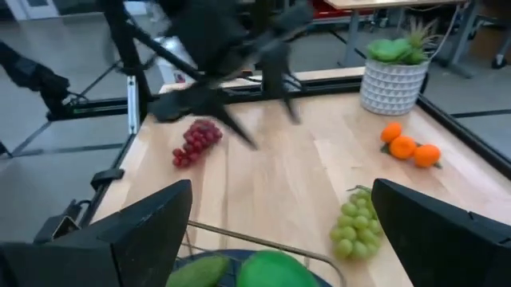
### How much is the width of the produce near (203,135) (centimetres)? A rough figure will do. Return JSON.
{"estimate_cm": 6}

### If I'm looking through this camera, how far away is the basket near (196,252) (centimetres)? A rough figure will do. Return JSON.
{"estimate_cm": 37}

### In the actual world, the produce near (203,135) is how far from the orange near (402,147) (centimetres)? A rough figure will do. Return JSON.
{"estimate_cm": 40}

